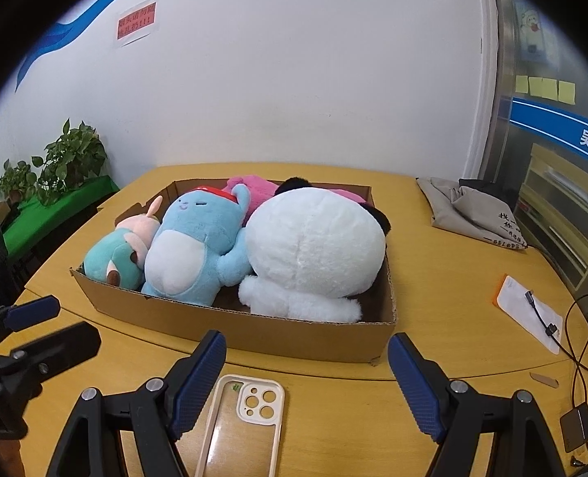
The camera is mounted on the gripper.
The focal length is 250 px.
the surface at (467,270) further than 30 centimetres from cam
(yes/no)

yes

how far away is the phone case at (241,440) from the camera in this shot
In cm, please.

17.8

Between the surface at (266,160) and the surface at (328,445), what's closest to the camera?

surface at (328,445)

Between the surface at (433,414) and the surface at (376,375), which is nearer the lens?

surface at (433,414)

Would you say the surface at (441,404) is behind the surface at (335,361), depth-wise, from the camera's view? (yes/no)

no

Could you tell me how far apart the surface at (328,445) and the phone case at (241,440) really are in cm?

8.5

